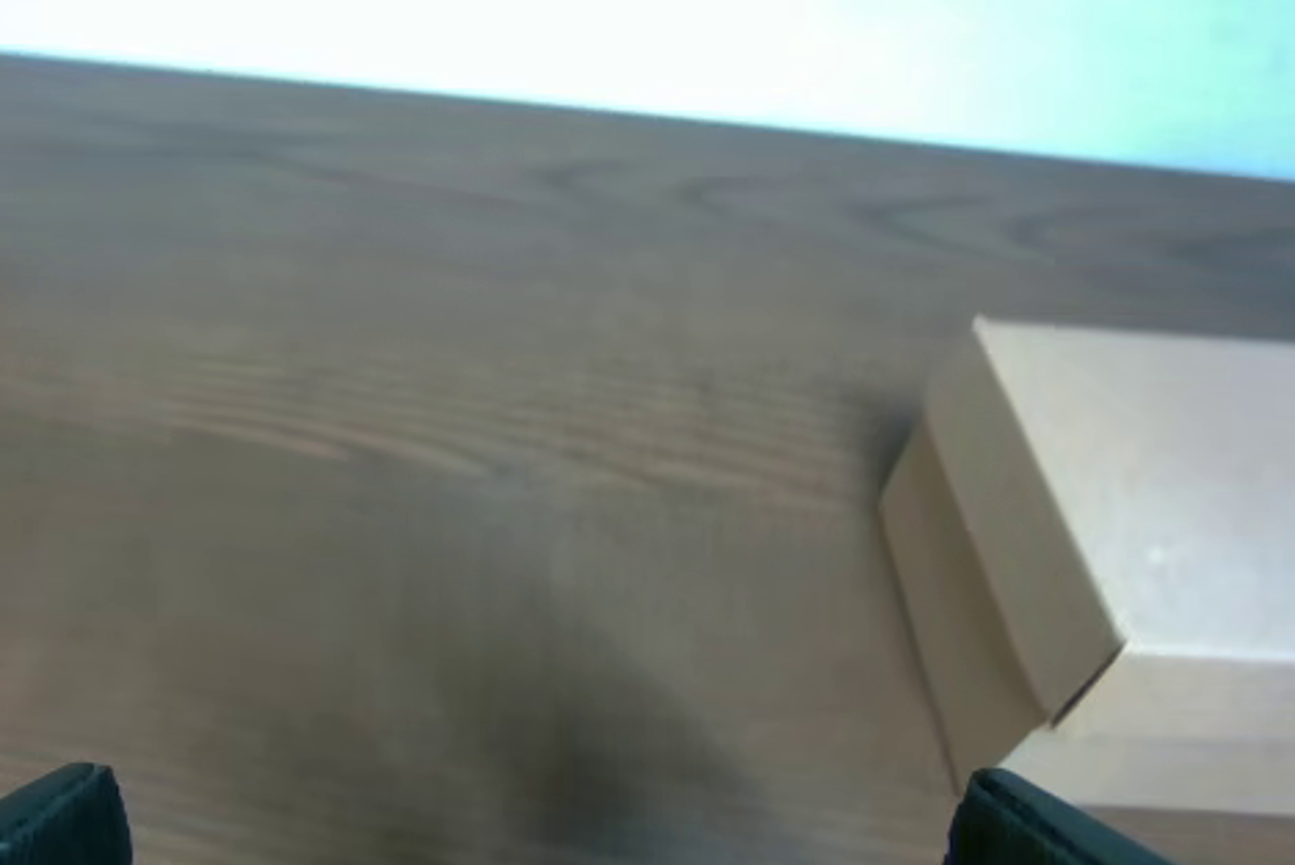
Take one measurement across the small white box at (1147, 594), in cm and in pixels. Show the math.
Physical span ≈ 16.0 cm
Edge pixels: (1136, 806), (1162, 336)
Span in pixels = √((1162 − 1136)² + (806 − 336)²) = 471 px
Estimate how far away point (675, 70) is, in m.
0.599
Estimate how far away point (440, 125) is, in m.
0.589
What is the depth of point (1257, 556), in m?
0.243
